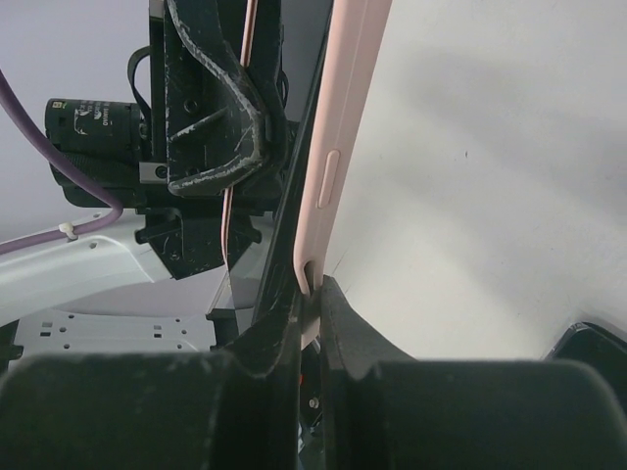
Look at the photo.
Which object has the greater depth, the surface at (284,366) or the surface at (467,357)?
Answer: the surface at (467,357)
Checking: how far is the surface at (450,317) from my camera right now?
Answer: 0.384 m
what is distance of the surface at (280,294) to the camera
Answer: 0.123 m
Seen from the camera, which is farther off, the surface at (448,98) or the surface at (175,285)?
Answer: the surface at (175,285)
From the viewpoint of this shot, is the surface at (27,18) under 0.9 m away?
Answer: yes
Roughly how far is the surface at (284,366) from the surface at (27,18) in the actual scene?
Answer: 0.621 m
